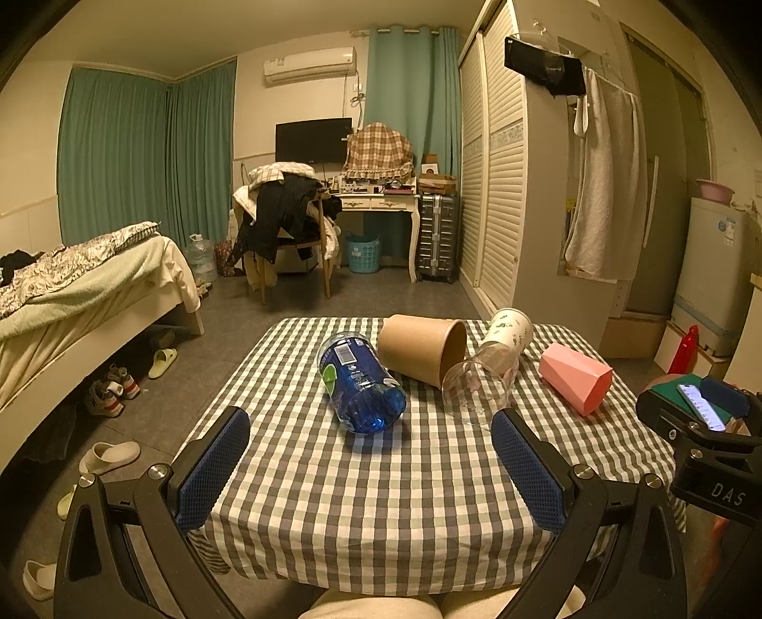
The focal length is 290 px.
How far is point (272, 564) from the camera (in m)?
0.180
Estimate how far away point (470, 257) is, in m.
2.086
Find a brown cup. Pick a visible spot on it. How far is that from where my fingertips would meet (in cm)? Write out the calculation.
Where the fingertips would meet: at (370, 402), depth: about 13.1 cm
Brown cup: at (416, 346), depth: about 31.9 cm
Forward = object depth - fingertip depth = 31.9 - 13.1 = 18.8 cm
Right of the fingertips: about 5.1 cm
Down from the fingertips: about -1.2 cm
Total distance = sqrt(forward^2 + right^2 + down^2) = sqrt(18.8^2 + 5.1^2 + (-1.2)^2) = 19.5 cm
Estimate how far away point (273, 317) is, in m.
1.739
